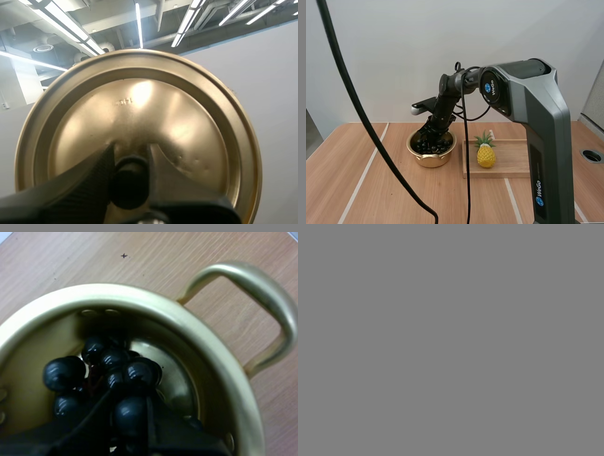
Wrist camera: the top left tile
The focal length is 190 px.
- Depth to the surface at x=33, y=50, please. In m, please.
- 3.56 m
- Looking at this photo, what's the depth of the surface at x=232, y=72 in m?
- 0.48 m
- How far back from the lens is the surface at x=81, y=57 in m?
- 4.12 m
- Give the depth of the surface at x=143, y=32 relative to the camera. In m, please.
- 4.88 m
